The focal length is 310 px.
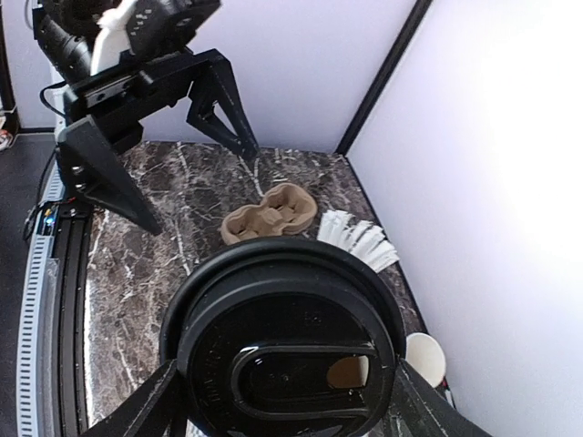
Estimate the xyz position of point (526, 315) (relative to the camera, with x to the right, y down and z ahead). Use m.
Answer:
(0.459, 0.182, 0.446)

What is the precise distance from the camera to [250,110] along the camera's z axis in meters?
0.830

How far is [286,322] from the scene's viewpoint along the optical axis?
0.086 m

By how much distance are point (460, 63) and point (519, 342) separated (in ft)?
2.013

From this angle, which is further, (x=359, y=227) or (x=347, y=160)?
(x=347, y=160)

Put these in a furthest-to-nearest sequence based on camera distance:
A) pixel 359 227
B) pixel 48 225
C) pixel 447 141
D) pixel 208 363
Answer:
pixel 447 141 > pixel 48 225 > pixel 359 227 > pixel 208 363

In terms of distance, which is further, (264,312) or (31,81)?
(31,81)

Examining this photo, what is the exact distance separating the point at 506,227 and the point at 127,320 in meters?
0.722

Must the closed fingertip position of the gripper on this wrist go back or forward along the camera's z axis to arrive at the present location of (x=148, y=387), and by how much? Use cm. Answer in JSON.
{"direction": "back", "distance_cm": 2.5}

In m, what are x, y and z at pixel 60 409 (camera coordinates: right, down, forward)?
(-0.348, 0.298, 0.339)

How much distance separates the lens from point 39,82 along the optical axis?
0.559 meters

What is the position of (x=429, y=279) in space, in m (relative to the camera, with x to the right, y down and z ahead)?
(0.353, 0.147, 0.688)

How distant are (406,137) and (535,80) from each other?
381 mm

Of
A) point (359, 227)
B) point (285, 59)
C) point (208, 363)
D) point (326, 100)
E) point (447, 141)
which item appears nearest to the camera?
point (208, 363)

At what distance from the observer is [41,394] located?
33.7 cm

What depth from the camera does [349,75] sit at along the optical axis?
2.652 ft

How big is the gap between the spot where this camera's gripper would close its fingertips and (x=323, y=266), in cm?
3.9

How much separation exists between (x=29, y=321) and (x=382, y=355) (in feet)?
1.904

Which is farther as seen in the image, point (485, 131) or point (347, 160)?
point (347, 160)

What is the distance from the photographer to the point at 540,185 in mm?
432

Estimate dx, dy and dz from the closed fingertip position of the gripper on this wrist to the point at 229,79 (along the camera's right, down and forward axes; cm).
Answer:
(-4.0, -15.5, 12.0)

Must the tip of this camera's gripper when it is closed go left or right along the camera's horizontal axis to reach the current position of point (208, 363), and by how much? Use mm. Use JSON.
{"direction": "left", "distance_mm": 23}

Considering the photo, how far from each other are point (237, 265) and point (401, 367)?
2.33 inches

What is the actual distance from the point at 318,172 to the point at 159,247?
49.8 cm

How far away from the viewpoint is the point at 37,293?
43.1cm

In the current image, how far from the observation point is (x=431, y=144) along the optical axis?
26.99 inches

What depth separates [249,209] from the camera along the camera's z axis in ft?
2.064
